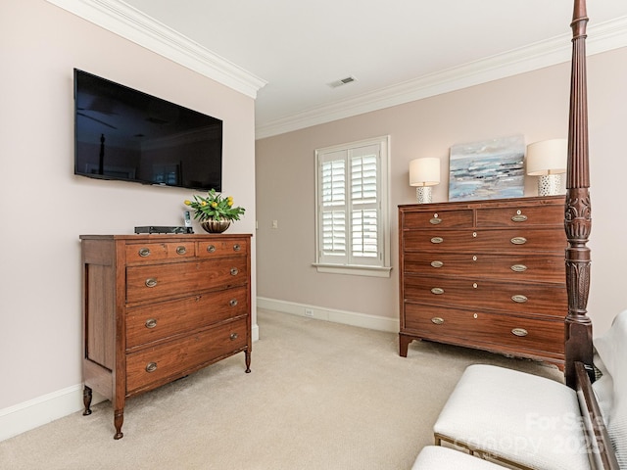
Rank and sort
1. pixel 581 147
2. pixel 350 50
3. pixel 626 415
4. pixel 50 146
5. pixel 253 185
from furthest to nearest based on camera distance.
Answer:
pixel 253 185 → pixel 350 50 → pixel 50 146 → pixel 581 147 → pixel 626 415

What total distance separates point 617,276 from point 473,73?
2228mm

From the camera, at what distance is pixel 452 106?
3.37m

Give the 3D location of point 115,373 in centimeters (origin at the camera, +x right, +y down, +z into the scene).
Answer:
(-113, 79, 182)

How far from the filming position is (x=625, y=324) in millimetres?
1307

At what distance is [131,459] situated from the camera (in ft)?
5.38

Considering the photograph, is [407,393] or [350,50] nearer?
[407,393]

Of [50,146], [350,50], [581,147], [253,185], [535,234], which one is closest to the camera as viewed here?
[581,147]

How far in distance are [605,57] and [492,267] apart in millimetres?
2008

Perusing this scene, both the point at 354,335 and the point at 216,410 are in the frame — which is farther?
the point at 354,335

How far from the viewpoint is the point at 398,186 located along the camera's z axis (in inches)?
146

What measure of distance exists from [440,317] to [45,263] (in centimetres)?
297

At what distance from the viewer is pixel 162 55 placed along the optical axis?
267cm

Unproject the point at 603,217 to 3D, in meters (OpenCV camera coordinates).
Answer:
(2.41, -0.14, 2.65)

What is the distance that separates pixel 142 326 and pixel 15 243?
89 cm

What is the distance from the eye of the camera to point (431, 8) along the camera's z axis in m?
2.37

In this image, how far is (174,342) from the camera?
2127 millimetres

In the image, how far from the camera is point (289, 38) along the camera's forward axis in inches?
108

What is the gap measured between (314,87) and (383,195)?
1467mm

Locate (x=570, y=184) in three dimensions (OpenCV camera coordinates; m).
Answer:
(1.19, -0.23, 1.48)

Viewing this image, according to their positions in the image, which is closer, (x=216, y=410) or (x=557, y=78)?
(x=216, y=410)

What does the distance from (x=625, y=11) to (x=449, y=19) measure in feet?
4.27

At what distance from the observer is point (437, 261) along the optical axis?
2.85m
